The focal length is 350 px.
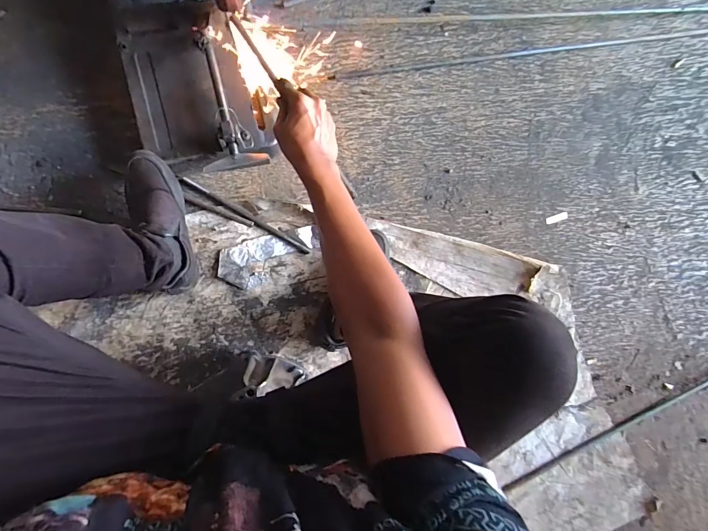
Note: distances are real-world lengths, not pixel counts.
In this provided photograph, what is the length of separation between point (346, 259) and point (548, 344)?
0.704ft

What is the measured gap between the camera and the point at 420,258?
0.790m

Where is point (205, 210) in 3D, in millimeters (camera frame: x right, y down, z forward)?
(-309, -115, 726)

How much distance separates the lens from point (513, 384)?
1.030ft

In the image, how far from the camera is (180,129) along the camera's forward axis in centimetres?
65.4

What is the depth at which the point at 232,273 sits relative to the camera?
2.357 feet

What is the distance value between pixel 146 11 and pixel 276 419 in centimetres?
73.2

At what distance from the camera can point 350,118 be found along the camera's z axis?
0.783 metres

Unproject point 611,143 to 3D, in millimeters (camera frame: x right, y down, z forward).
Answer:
(647, -306, 879)

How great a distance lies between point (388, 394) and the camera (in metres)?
0.304

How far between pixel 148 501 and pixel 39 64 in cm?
82.4

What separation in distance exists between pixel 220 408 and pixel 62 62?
749mm

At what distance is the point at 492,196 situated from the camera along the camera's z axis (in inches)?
32.47

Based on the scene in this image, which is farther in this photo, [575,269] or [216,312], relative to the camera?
[575,269]

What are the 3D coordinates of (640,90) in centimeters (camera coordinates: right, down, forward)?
(73.4, -44.9, 89.9)

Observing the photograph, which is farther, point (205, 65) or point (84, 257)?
point (205, 65)

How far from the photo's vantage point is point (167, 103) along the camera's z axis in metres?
0.652

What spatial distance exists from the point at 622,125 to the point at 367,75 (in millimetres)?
658

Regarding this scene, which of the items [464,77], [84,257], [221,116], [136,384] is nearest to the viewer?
[136,384]

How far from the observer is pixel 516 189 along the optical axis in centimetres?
83.6

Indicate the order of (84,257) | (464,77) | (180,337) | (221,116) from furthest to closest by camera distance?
(464,77), (180,337), (221,116), (84,257)

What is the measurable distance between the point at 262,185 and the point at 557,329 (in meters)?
0.610

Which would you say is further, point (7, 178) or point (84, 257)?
point (7, 178)
